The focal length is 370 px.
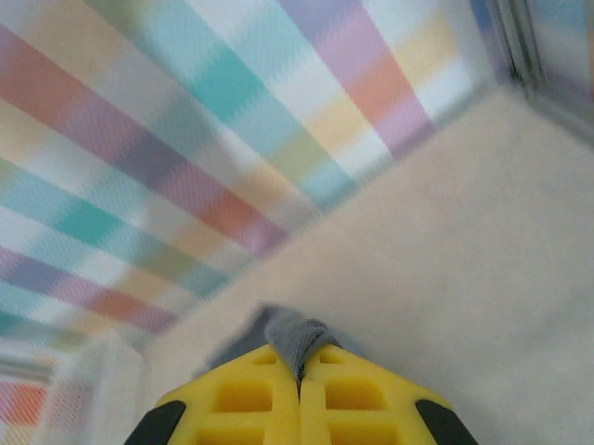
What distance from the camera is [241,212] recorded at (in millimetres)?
700

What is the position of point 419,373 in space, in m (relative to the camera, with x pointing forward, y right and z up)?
(0.462, 0.162, -0.191)

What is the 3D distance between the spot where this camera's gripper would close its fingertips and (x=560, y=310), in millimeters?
433

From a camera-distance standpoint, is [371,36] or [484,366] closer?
[484,366]

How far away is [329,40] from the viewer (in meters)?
0.524

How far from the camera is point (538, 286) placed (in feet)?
1.401

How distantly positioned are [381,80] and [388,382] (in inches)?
23.21

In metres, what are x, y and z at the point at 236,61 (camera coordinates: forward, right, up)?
(0.514, -0.080, 0.230)

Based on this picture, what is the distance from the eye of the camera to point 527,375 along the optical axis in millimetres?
392

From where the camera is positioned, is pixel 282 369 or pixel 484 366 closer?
pixel 282 369

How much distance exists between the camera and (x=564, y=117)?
508 mm

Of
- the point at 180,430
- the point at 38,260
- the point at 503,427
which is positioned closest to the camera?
the point at 180,430

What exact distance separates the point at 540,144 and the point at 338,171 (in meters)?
0.317

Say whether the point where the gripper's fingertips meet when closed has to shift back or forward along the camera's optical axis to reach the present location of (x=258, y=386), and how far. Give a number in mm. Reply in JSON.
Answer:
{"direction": "back", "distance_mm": 22}

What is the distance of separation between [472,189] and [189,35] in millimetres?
454

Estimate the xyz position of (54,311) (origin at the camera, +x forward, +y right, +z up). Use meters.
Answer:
(0.770, -0.508, -0.186)

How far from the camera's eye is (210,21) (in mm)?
474

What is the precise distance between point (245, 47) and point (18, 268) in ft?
1.901

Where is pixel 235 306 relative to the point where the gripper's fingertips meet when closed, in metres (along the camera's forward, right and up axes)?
(0.652, -0.119, -0.134)

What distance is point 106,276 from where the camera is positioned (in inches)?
28.98

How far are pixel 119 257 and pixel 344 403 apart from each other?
727 millimetres

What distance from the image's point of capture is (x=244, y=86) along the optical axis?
541 millimetres

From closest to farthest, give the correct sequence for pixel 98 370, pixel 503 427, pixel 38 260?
pixel 503 427, pixel 38 260, pixel 98 370

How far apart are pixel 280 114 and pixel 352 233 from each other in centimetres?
23.7

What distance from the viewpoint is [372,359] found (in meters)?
0.511

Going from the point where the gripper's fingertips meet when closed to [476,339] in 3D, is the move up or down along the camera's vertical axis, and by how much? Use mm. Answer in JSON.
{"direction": "down", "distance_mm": 106}

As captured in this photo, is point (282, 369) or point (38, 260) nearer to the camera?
point (282, 369)
